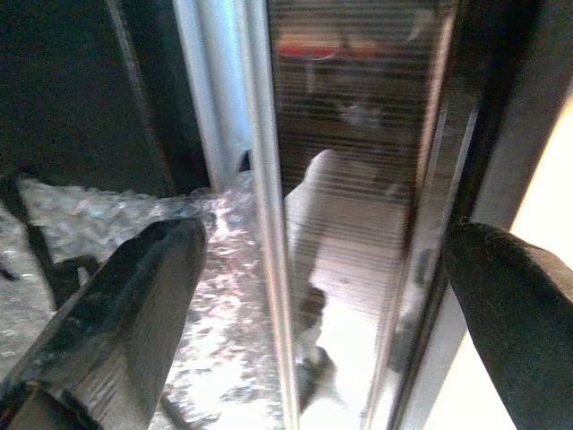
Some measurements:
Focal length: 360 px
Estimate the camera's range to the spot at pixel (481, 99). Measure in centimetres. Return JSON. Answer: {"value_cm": 8.1}
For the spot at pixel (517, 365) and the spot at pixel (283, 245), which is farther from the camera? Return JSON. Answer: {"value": "spot at pixel (283, 245)"}
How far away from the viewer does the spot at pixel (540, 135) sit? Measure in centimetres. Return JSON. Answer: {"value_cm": 8.3}
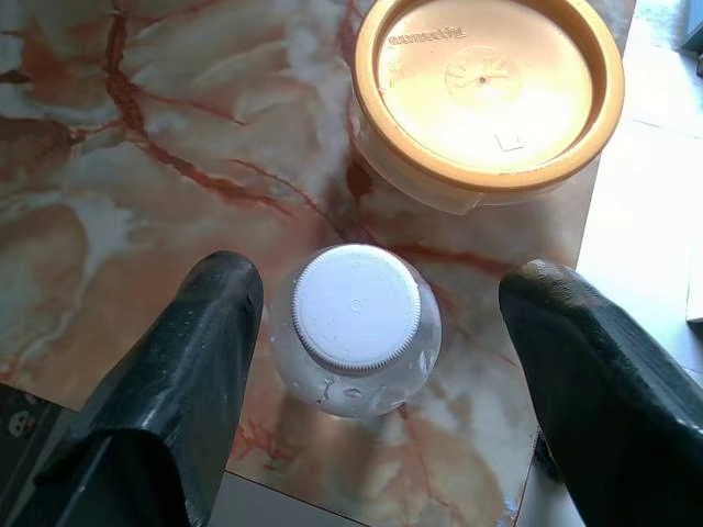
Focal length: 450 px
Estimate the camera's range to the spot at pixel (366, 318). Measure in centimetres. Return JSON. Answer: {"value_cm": 9.7}
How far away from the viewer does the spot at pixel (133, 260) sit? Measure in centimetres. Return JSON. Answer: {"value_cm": 23.9}
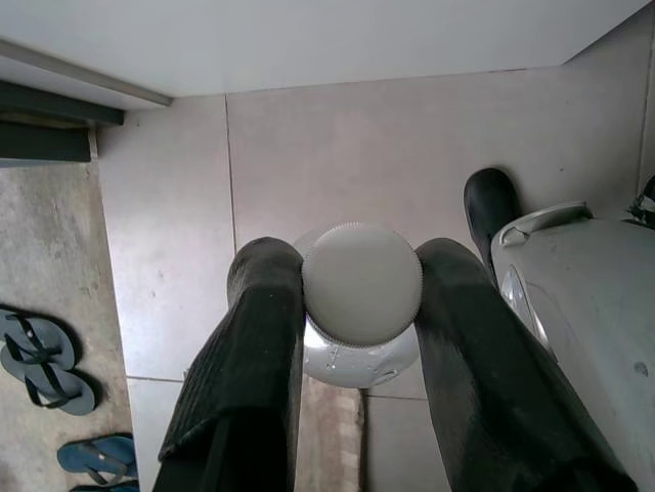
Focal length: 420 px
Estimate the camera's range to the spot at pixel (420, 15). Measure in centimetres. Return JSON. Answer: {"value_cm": 37.5}
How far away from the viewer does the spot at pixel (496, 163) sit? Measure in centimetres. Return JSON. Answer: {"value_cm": 59.3}
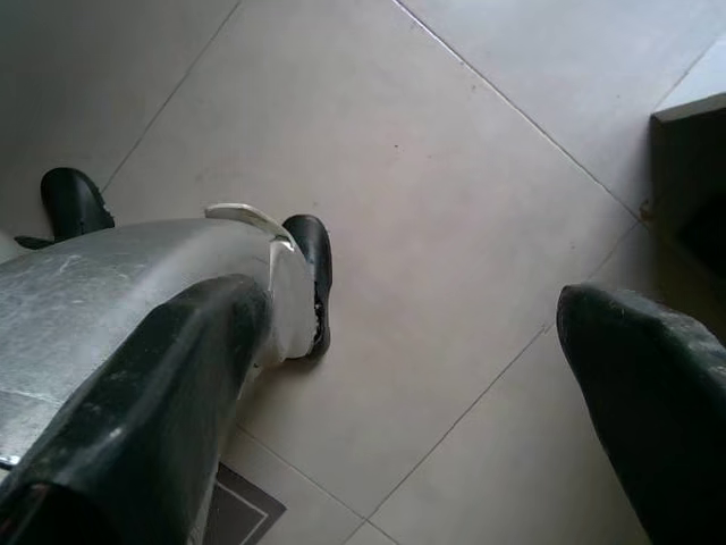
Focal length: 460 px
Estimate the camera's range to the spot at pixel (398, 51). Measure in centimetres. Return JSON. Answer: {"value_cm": 57.8}
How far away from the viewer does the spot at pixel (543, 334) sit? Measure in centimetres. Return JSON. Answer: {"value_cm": 63.8}
